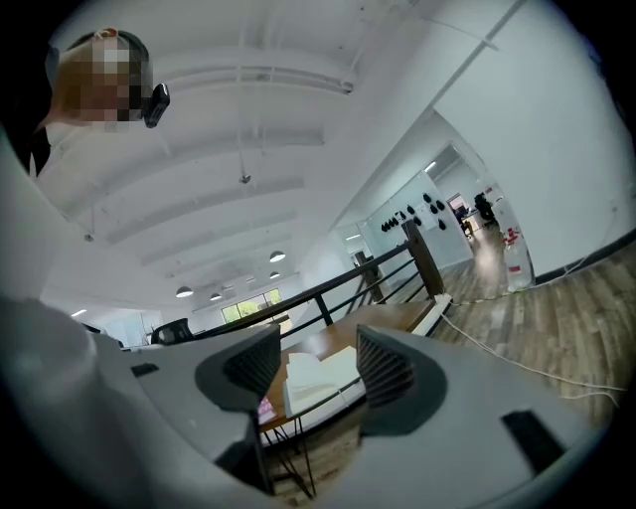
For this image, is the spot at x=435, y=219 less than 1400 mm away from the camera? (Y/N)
N
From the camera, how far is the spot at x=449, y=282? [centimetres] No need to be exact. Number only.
220
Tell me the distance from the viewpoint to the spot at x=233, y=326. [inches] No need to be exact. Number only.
36
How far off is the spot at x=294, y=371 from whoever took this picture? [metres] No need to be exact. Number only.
0.39
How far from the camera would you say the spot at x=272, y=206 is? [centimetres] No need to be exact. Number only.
404
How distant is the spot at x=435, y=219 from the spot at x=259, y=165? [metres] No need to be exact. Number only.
4.13
